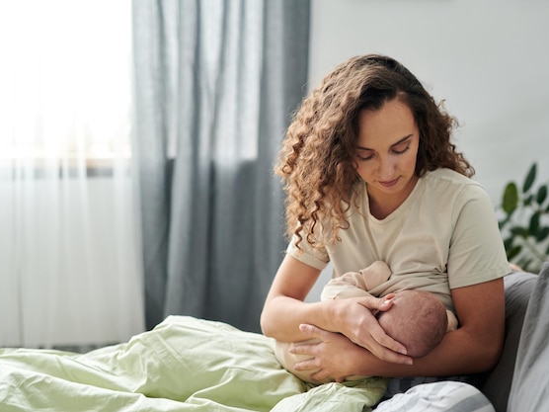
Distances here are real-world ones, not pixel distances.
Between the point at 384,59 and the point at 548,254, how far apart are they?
6.61 feet

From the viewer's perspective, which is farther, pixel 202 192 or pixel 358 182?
pixel 202 192

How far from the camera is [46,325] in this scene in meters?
3.03

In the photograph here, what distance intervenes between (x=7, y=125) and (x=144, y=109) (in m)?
0.53

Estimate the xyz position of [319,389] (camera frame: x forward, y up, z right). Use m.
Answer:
(1.48, -0.36, 0.09)

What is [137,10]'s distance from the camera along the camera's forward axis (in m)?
2.88

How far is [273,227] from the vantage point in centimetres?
310

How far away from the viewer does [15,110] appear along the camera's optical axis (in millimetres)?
2906

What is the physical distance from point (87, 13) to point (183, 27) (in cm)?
37

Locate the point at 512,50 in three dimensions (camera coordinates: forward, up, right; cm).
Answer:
(322, 67, 103)

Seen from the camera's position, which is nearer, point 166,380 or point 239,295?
point 166,380

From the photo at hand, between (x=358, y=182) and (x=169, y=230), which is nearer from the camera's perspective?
(x=358, y=182)

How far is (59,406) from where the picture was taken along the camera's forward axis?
4.90 ft

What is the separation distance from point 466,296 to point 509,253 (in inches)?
69.0

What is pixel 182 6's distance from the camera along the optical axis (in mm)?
2916

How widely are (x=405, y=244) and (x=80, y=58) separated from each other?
1.77 metres

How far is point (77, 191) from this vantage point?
2994 mm

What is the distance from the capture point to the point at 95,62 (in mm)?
2934

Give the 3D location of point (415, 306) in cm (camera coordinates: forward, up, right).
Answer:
(146, -20, 28)

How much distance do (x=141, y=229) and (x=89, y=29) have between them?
81cm

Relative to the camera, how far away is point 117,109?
2.98 metres
